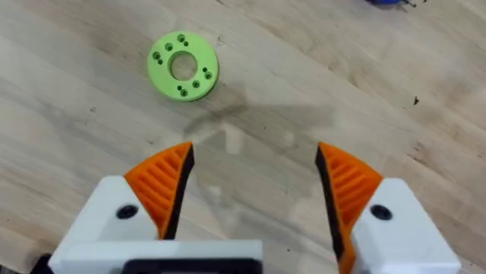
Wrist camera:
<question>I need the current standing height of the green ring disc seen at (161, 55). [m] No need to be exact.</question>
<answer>0.02 meters</answer>
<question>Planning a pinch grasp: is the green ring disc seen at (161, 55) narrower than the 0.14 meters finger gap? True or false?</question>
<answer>True</answer>
